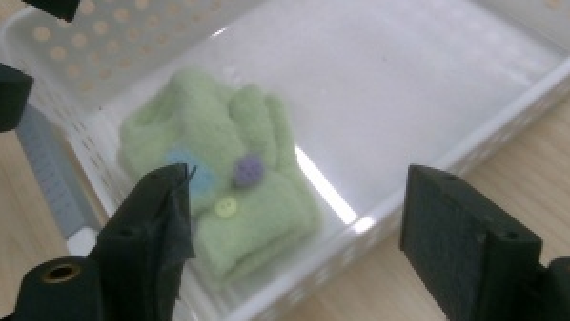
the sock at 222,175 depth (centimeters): 19.6
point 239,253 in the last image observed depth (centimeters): 19.0
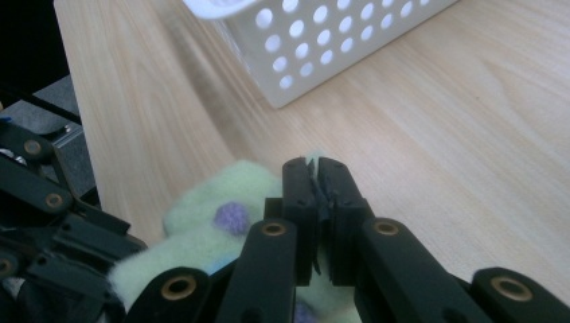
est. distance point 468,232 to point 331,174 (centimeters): 9.3
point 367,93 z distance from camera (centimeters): 18.9
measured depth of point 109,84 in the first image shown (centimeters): 28.3
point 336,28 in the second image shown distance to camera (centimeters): 16.7
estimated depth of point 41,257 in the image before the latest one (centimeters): 23.8
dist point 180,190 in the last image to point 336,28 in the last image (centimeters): 14.0
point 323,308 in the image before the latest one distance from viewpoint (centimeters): 20.7
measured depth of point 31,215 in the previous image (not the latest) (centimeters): 25.3
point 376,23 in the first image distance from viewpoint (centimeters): 29.2
